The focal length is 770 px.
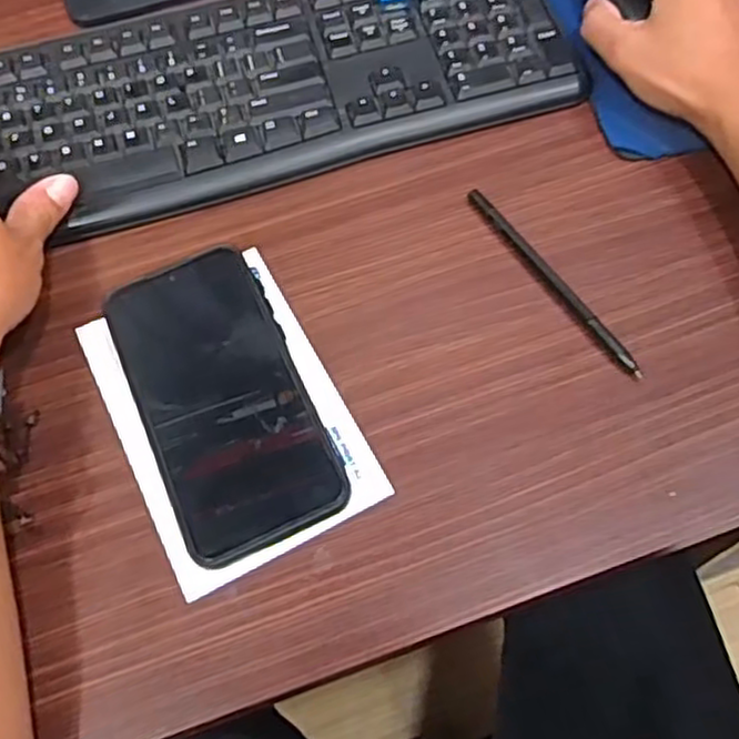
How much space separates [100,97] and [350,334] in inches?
8.78

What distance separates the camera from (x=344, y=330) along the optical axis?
0.407 metres

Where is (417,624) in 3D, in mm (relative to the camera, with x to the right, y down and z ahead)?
(22, 114, 342)

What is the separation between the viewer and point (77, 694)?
33.8cm

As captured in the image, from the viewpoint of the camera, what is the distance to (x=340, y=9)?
0.487 meters

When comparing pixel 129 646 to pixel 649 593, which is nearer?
pixel 129 646

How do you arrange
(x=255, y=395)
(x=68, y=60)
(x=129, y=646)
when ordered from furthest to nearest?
(x=68, y=60), (x=255, y=395), (x=129, y=646)

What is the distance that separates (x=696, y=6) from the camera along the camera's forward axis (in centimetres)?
41.0

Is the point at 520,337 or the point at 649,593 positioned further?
the point at 649,593

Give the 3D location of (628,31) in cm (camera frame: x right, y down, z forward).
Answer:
(14.4, -18.8, 42.6)

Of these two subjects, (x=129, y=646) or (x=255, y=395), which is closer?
(x=129, y=646)

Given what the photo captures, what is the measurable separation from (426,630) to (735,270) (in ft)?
0.823

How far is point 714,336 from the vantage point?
39.4 centimetres

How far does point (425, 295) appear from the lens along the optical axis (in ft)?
1.361

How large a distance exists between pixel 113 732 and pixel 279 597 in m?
0.089

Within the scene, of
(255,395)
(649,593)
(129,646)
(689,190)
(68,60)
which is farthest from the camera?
(649,593)

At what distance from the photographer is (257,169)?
1.451 ft

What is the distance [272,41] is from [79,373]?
0.788 feet

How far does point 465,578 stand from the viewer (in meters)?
0.347

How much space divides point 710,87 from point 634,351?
148 millimetres

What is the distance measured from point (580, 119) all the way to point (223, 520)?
1.024 ft

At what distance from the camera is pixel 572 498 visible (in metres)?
0.362

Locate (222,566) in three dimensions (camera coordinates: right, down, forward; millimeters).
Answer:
(-67, 90, 351)
